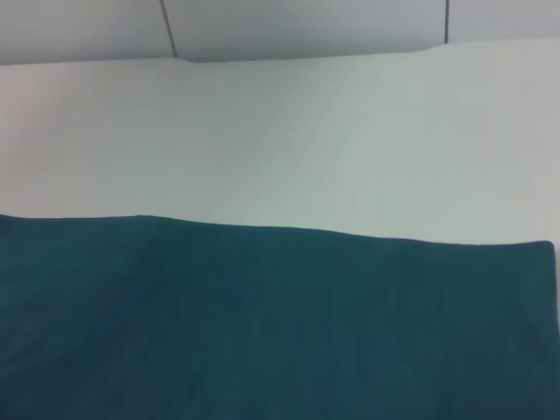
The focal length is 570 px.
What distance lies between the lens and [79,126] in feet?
2.46

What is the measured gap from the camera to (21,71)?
0.96 meters

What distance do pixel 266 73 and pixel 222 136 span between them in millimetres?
184

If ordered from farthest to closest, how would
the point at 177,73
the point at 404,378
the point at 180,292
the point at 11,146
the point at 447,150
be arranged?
1. the point at 177,73
2. the point at 11,146
3. the point at 447,150
4. the point at 180,292
5. the point at 404,378

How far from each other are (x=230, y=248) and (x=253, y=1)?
1.500ft

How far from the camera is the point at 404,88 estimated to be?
2.318ft

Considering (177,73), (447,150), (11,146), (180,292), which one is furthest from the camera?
(177,73)

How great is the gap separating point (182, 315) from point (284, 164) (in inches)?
8.71

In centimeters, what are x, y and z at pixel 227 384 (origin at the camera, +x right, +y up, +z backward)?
(-3.5, -11.5, -37.8)

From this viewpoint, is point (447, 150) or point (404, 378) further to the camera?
point (447, 150)

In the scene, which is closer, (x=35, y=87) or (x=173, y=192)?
(x=173, y=192)

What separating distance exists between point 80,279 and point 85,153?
23.9cm

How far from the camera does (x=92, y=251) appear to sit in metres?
0.52

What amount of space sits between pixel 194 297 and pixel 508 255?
24.5cm

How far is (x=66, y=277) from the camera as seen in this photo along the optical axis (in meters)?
0.49

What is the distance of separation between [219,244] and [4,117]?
0.48m

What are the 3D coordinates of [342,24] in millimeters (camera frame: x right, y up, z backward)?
(87, 258, -799)

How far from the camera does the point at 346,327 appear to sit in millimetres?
403

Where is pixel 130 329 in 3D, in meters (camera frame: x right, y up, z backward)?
(-0.113, -0.091, -0.433)

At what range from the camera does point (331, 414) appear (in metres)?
0.35

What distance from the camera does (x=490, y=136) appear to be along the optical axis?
1.921 feet

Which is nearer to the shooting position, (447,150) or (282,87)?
(447,150)

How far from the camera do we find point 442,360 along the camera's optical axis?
36.9 cm
